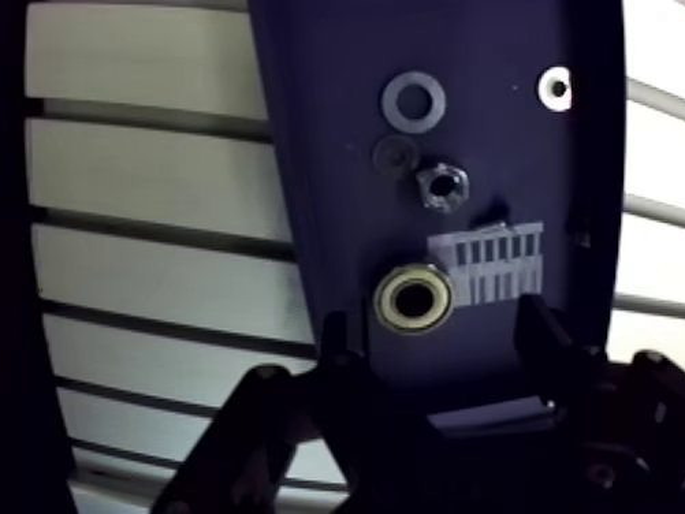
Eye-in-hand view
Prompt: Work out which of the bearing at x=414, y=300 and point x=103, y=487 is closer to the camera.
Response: The bearing at x=414, y=300

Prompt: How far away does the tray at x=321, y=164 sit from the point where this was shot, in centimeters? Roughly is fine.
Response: Approximately 20 cm

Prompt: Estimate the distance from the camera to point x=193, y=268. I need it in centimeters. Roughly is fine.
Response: Approximately 22 cm

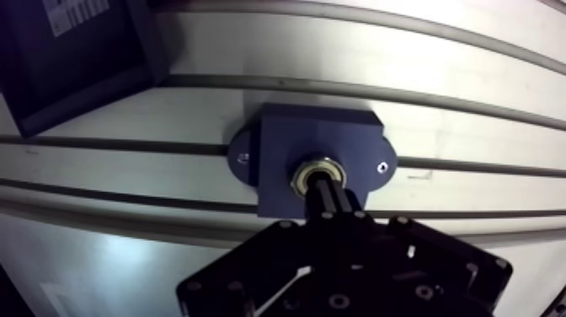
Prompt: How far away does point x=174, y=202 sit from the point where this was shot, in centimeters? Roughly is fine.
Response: Approximately 25 cm

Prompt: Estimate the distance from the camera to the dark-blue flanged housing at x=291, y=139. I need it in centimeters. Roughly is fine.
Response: Approximately 19 cm

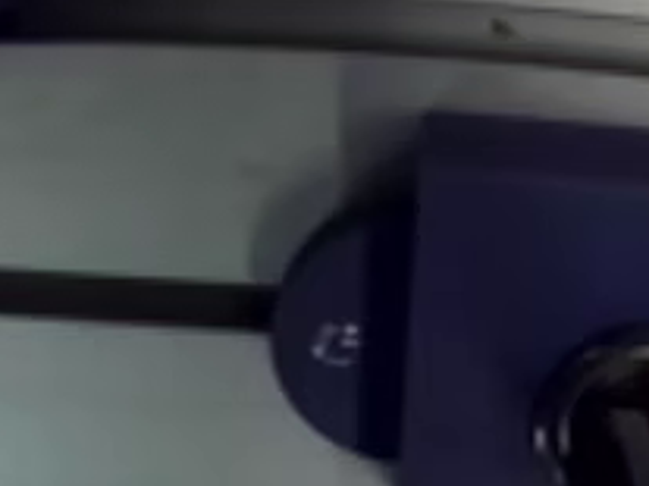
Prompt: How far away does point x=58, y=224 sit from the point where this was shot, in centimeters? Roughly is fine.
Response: Approximately 20 cm

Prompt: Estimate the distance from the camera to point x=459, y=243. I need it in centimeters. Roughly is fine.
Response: Approximately 17 cm

